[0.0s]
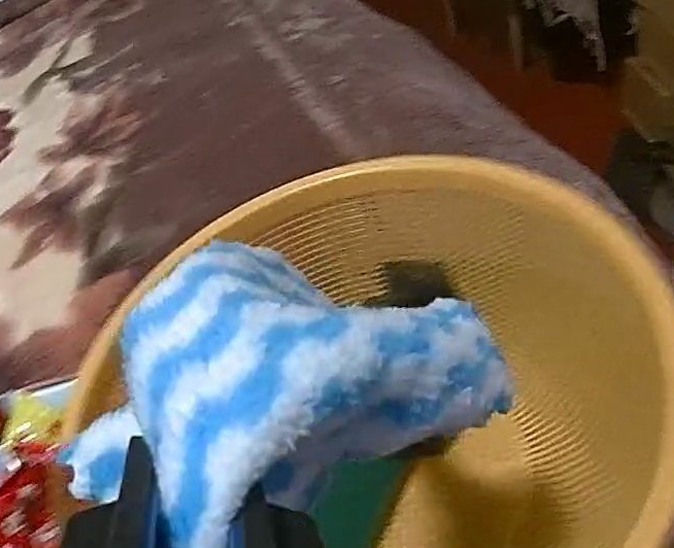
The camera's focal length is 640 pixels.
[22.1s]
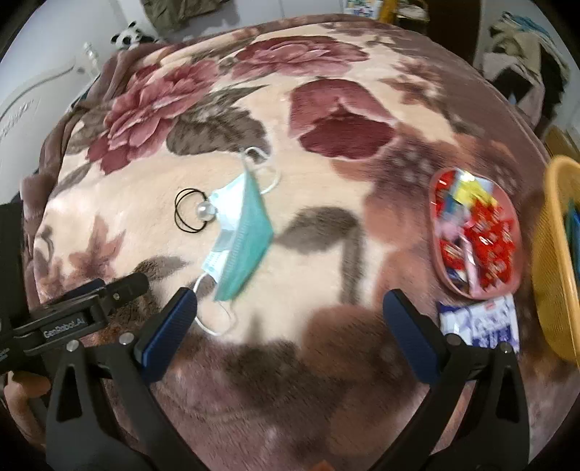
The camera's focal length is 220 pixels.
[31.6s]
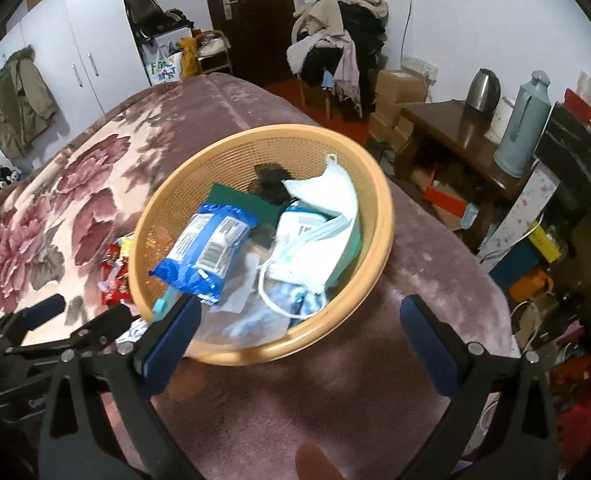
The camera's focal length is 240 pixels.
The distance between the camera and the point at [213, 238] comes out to 220 millimeters.
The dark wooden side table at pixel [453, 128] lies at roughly 669 millimeters from the camera.
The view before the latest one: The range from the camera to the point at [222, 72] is 536 millimeters.
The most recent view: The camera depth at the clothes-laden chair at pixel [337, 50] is 1063 millimeters.
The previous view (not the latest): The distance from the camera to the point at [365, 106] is 311 millimeters.
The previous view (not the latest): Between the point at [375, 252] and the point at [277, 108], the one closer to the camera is the point at [375, 252].
